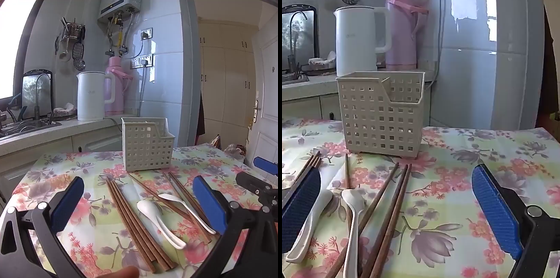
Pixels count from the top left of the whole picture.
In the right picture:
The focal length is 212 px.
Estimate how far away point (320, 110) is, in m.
0.688
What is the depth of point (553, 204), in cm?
22.6
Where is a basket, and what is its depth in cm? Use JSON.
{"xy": [384, 116], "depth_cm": 36.3}
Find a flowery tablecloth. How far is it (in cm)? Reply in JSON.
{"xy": [464, 188], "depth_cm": 29.4}
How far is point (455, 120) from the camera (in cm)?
77.9
